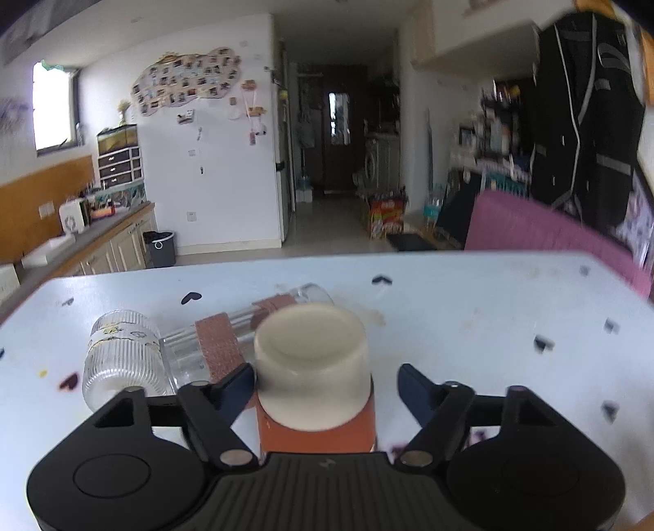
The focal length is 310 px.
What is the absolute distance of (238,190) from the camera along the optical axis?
220.6 cm

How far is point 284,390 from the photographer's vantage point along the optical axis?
13.4 cm

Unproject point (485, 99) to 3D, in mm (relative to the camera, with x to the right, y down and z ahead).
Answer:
(784, -979, 1109)

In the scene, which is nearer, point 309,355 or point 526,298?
point 309,355

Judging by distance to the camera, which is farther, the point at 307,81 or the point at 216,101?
the point at 307,81

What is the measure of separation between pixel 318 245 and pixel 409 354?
90.54 inches

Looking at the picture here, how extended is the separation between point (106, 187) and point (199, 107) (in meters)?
0.968

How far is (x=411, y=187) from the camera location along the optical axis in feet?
7.363

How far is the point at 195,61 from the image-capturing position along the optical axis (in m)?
1.624

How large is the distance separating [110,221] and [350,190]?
130.19 inches

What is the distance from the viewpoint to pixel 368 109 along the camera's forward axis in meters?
3.656

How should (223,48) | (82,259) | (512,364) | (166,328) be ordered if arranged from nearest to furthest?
(512,364) < (166,328) < (82,259) < (223,48)

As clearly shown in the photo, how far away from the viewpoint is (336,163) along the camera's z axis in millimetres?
4037

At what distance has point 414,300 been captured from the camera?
36.4 centimetres

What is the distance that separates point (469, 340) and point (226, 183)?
2290 mm

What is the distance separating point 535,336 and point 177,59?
2.667 metres

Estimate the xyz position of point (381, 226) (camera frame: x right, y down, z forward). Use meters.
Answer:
(0.471, -0.606, 2.525)

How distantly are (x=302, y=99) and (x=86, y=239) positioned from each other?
131.69 inches

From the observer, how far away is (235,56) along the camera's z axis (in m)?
1.648

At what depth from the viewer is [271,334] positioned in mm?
148

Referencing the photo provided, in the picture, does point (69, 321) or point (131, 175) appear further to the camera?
point (131, 175)

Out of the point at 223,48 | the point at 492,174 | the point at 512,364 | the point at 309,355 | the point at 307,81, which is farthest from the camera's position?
the point at 307,81

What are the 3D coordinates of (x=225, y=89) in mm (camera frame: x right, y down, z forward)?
(-749, -1545, 1783)
